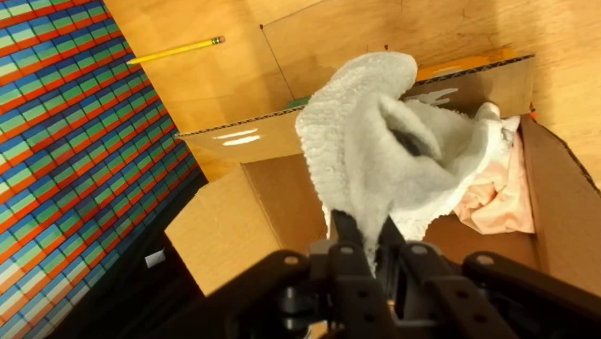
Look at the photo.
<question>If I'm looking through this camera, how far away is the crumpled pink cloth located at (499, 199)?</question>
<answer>47.7 cm</answer>
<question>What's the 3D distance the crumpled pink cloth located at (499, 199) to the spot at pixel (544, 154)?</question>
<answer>18.0 cm</answer>
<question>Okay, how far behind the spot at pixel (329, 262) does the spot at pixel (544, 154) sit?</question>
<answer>19.1 cm</answer>
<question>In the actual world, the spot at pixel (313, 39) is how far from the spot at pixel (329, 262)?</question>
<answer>43.5 cm</answer>
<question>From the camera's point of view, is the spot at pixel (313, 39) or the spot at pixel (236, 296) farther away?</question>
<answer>the spot at pixel (313, 39)</answer>
